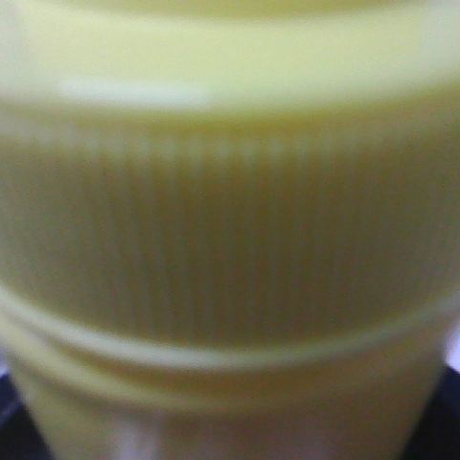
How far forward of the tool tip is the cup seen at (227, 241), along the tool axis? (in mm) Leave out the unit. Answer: 24
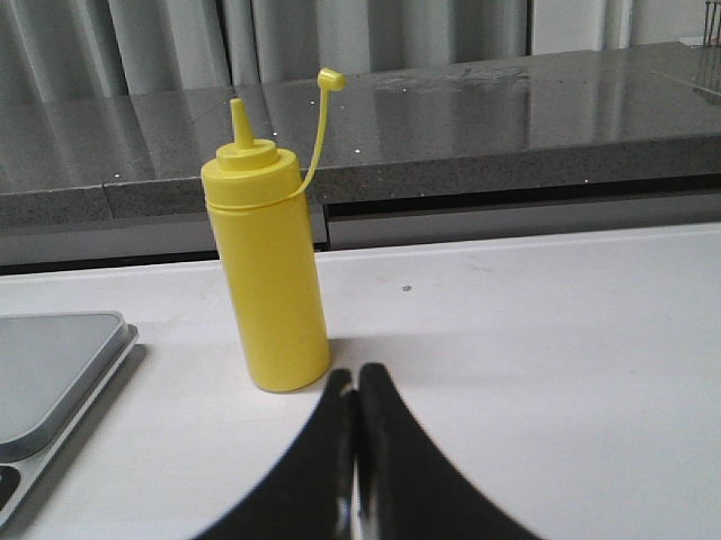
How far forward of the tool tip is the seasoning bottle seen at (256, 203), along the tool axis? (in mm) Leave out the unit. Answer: 227
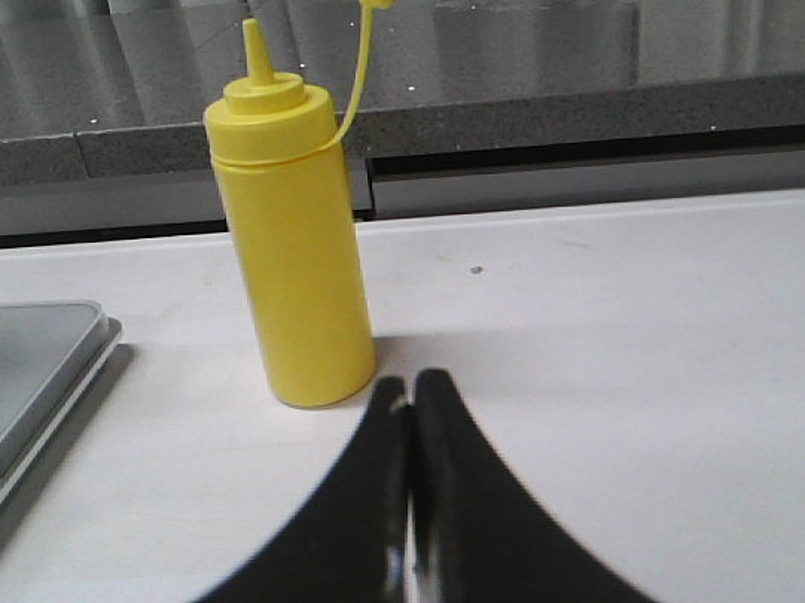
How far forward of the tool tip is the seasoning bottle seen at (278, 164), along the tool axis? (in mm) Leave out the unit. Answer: 227
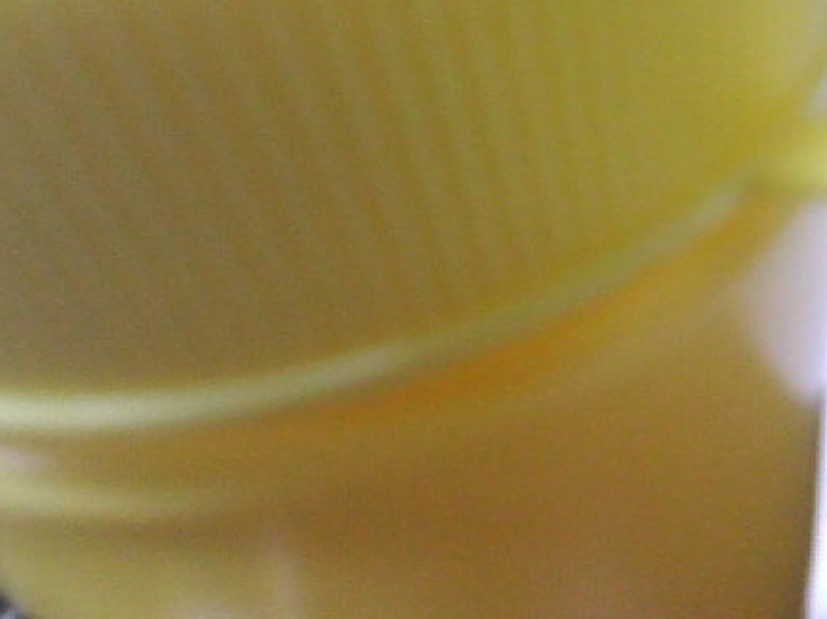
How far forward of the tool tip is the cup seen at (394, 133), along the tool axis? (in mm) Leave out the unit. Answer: 58
